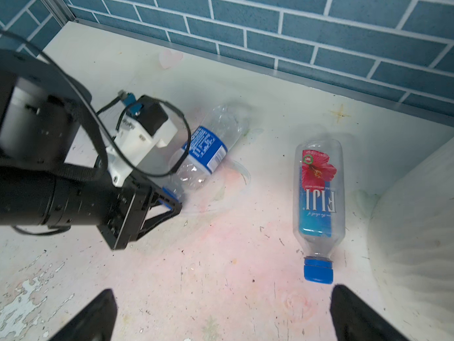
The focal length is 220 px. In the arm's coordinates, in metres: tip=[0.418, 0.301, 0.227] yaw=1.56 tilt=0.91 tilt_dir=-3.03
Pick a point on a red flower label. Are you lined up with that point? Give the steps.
Red flower label: pixel (319, 171)
Spot straight below the gripper: (243, 287)
Error right in the image ~ 0.102 m
Error up in the image ~ 0.121 m
Image right, in the arm's axes = (cos(yaw), sin(yaw)) = (cos(1.56), sin(1.56)) = (0.011, 1.000)
Image up, in the arm's axes = (-sin(yaw), cos(yaw)) = (-1.000, 0.011)
Move = error right * image right + error up * image up = 0.102 * (0.011, 1.000) + 0.121 * (-1.000, 0.011) = (-0.120, 0.103) m
New position = tip + move = (0.418, 0.301) + (-0.120, 0.103) = (0.298, 0.404) m
Distance to move = sqrt((-0.120)**2 + 0.103**2) = 0.158 m
Lined up (within 0.02 m)? 0.158 >= 0.02, so no
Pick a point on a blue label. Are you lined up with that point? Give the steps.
Blue label: pixel (207, 150)
Spot straight below the gripper: (243, 287)
Error right in the image ~ -0.037 m
Error up in the image ~ 0.158 m
Image right, in the arm's axes = (cos(yaw), sin(yaw)) = (cos(1.56), sin(1.56)) = (0.011, 1.000)
Image up, in the arm's axes = (-sin(yaw), cos(yaw)) = (-1.000, 0.011)
Move = error right * image right + error up * image up = -0.037 * (0.011, 1.000) + 0.158 * (-1.000, 0.011) = (-0.158, -0.035) m
New position = tip + move = (0.418, 0.301) + (-0.158, -0.035) = (0.260, 0.266) m
Distance to move = sqrt((-0.158)**2 + (-0.035)**2) = 0.162 m
Lined up (within 0.02 m)? 0.162 >= 0.02, so no
